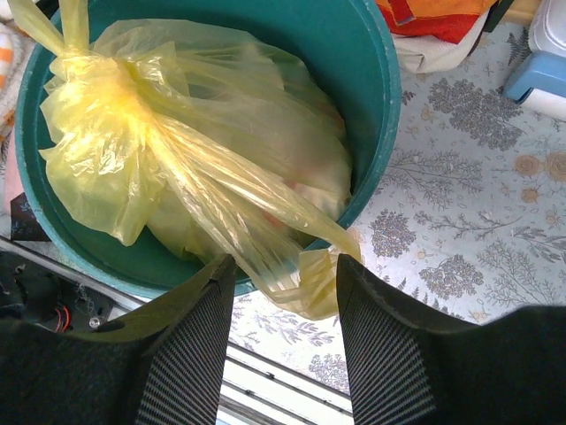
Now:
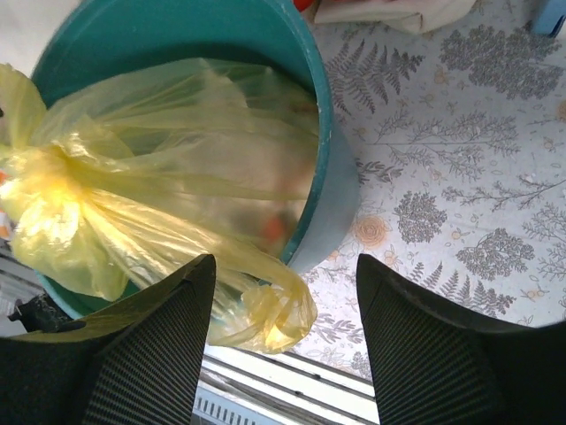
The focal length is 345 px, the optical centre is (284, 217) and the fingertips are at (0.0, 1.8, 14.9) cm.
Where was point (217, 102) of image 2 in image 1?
[263, 76]
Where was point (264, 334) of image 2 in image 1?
[310, 298]
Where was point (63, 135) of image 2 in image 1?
[140, 54]
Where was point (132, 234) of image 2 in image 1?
[196, 168]
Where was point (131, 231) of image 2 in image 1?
[196, 165]
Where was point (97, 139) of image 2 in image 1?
[171, 70]
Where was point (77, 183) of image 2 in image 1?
[146, 105]
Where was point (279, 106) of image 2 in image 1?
[307, 99]
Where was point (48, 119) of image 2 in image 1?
[113, 33]
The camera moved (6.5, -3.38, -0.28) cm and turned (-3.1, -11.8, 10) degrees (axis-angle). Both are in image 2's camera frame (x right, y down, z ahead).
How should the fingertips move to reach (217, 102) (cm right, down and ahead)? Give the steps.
Match in image 1: (263, 76)
Lens distortion: small
Without the rotation = (263, 76) rotated by (3.1, 11.8, -10) degrees = (308, 53)
Parallax in x = 308 − 217 = 91 px
Pixels from centre = 308 − 284 = 24 px
Depth = (focal length × move right − pixels from centre × move ahead) / parallax = (345 × 6.5 − 24 × (-0.28)) / 91 = (2242.5 − (-6.72)) / 91 = 2249.22 / 91 = 24.7 cm
Right of the camera = (x − centre x) × depth / focal length = (217 − 284) × 24.7 / 345 = -4.8 cm
Down from the camera = (y − centre y) × depth / focal length = (102 − 217) × 24.7 / 345 = -8.2 cm
From the fingertips = (right, down, depth) − fingertips = (-4.8, -8.2, 24.7) − (0.0, 1.8, 14.9) = (-4.8, -10.0, 9.8) cm
Between the fingers? no
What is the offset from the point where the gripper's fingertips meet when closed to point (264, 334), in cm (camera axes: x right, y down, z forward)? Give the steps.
Match in image 1: (310, 298)
Lens distortion: small
Without the rotation = (310, 298) rotated by (3.1, 11.8, -10) degrees = (395, 269)
Parallax in x = 395 − 264 = 131 px
Pixels from centre = 395 − 284 = 111 px
Depth = (focal length × move right − pixels from centre × move ahead) / parallax = (345 × 6.5 − 111 × (-0.28)) / 131 = (2242.5 − (-31.08)) / 131 = 2273.58 / 131 = 17.4 cm
Right of the camera = (x − centre x) × depth / focal length = (264 − 284) × 17.4 / 345 = -1.0 cm
Down from the camera = (y − centre y) × depth / focal length = (334 − 217) × 17.4 / 345 = 5.9 cm
From the fingertips = (right, down, depth) − fingertips = (-1.0, 5.9, 17.4) − (0.0, 1.8, 14.9) = (-1.0, 4.1, 2.5) cm
Between the fingers? no
